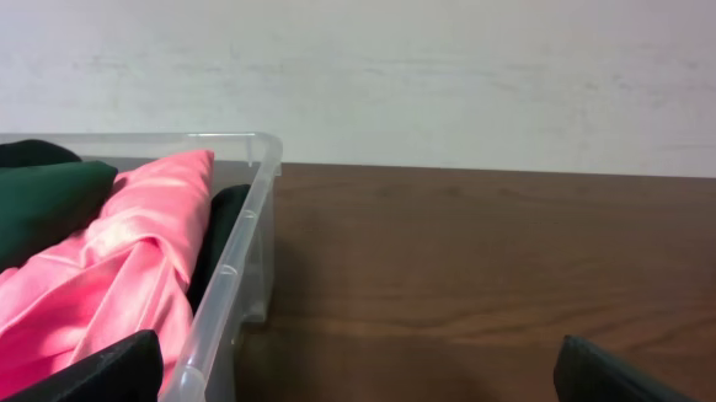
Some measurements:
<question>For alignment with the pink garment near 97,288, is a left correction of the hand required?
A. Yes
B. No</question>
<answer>A</answer>
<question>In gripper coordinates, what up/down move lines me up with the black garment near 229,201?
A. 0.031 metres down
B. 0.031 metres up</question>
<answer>A</answer>
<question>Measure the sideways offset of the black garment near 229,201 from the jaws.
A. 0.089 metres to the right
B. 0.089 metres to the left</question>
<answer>B</answer>
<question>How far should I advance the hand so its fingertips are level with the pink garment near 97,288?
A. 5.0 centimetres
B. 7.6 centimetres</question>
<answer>B</answer>
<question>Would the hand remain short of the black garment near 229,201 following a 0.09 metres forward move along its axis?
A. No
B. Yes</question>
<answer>B</answer>
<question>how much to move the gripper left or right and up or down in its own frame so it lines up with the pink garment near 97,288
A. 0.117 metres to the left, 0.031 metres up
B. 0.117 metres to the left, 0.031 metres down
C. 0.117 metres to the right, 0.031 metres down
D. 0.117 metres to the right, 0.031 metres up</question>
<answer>B</answer>
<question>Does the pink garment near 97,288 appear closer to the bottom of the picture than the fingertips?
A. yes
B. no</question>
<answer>B</answer>
